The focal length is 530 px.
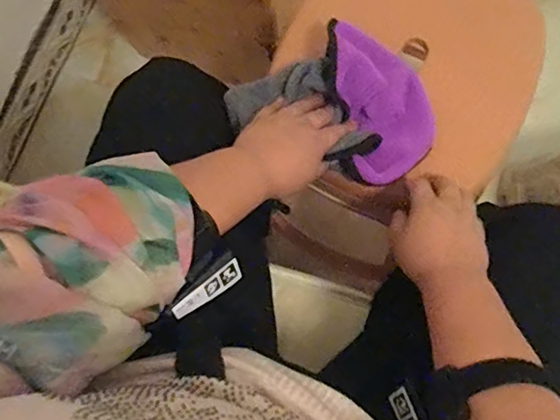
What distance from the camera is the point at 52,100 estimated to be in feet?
3.629

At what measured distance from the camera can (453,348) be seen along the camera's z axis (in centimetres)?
34.8

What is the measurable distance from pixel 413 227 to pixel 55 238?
0.907 feet

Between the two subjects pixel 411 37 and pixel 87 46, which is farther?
pixel 87 46

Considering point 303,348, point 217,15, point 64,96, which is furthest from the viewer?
point 64,96

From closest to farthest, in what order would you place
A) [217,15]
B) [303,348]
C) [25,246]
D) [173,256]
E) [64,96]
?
1. [25,246]
2. [173,256]
3. [303,348]
4. [217,15]
5. [64,96]

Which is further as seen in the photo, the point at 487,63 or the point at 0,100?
the point at 0,100

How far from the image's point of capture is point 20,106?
1.037 meters

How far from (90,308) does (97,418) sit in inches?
3.34

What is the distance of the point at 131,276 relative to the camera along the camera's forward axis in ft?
1.067

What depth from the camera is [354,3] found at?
0.575 metres

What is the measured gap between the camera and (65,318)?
28.8 cm

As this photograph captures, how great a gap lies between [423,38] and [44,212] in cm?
44.5

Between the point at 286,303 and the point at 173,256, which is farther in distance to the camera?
the point at 286,303

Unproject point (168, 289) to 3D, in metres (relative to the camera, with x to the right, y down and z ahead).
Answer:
(-0.070, 0.050, 0.352)

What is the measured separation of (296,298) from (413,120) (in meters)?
0.223

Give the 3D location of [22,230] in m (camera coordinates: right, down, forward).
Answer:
(-0.136, 0.010, 0.300)

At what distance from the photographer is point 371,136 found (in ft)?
1.722

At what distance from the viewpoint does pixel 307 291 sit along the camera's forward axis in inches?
22.42

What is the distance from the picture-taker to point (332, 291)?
57.0 centimetres

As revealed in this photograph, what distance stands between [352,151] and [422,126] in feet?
0.271

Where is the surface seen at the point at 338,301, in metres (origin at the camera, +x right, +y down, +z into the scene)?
(0.063, 0.097, 0.566)

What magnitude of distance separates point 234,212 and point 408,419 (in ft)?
0.661
